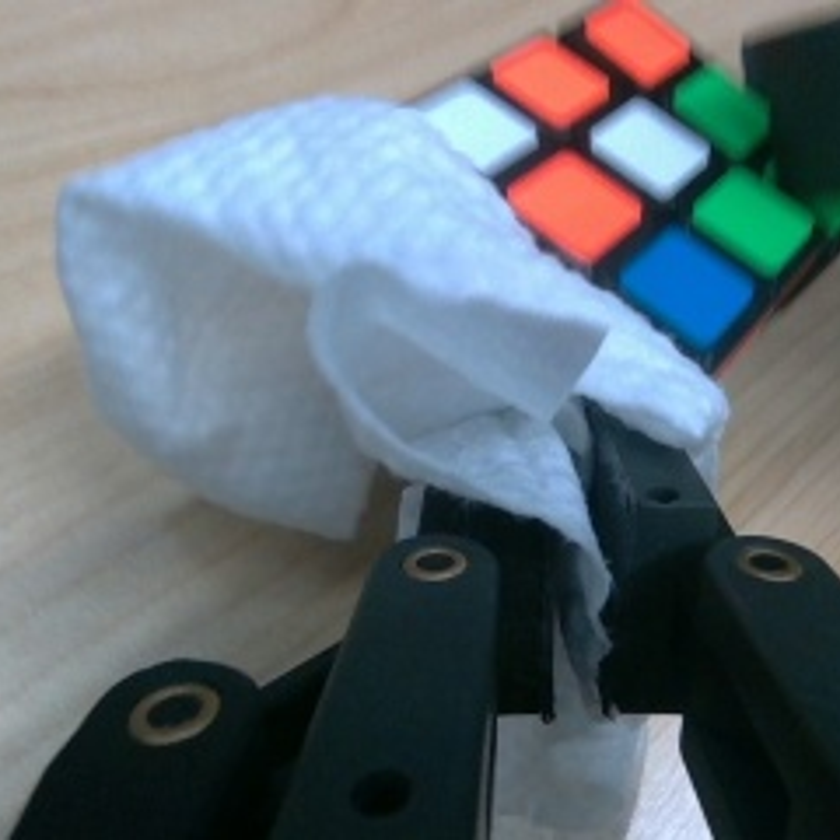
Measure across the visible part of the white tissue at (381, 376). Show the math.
Actual size ≈ 6.5 cm
Endpoints: (140, 159), (608, 580)
Size in the image = √((608 - 140)² + (580 - 159)²) = 629 px
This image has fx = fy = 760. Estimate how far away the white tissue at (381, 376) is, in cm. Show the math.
Distance from the camera = focal length · actual size / size in the image = 760 · 6.5 / 629 = 7.9 cm
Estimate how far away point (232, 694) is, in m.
0.059
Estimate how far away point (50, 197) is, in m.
0.152
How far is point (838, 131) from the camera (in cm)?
10.3
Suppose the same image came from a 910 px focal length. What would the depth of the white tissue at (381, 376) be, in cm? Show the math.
Distance from the camera = focal length · actual size / size in the image = 910 · 6.5 / 629 = 9.4 cm
